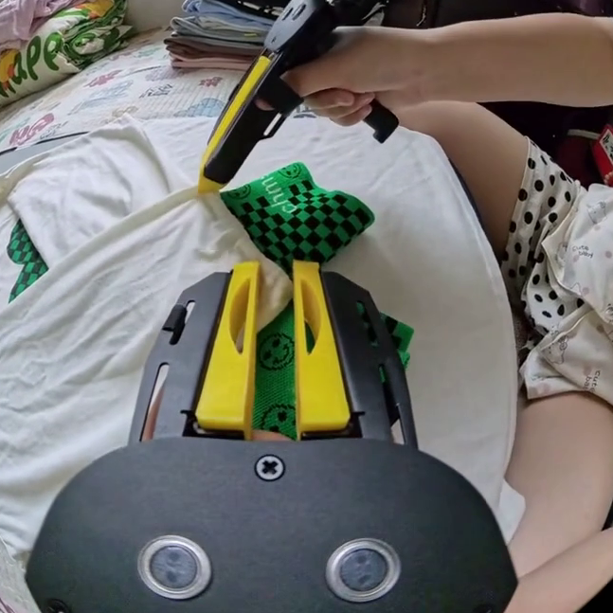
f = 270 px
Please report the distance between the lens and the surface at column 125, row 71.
565 mm.

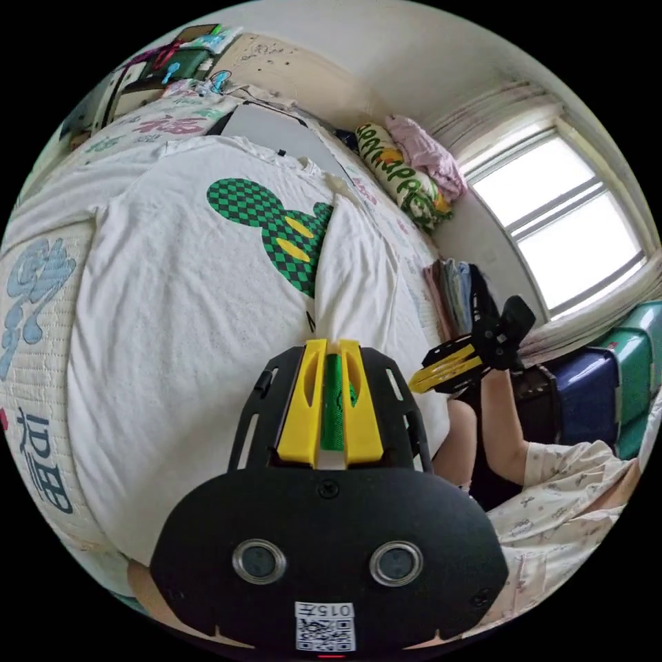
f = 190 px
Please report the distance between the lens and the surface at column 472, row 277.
766 mm.

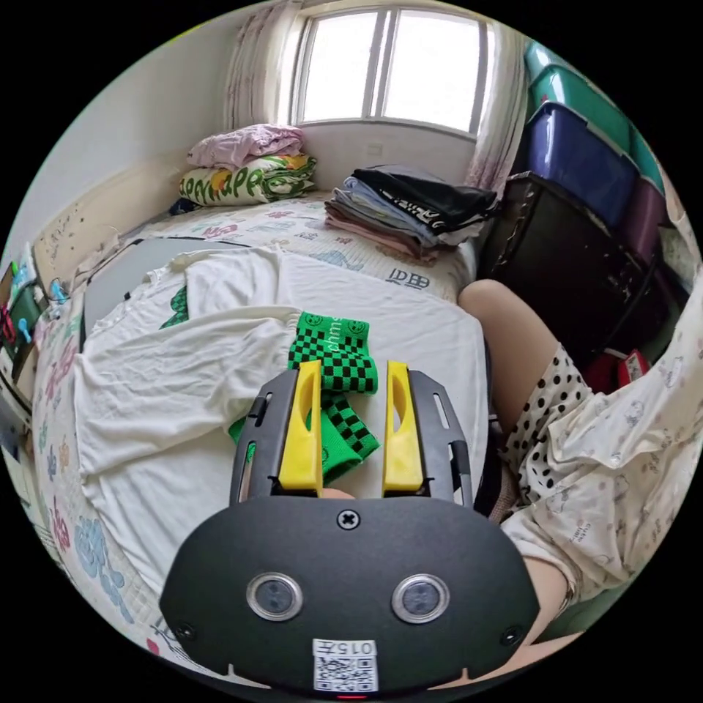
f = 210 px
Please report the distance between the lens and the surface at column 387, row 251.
649 mm.

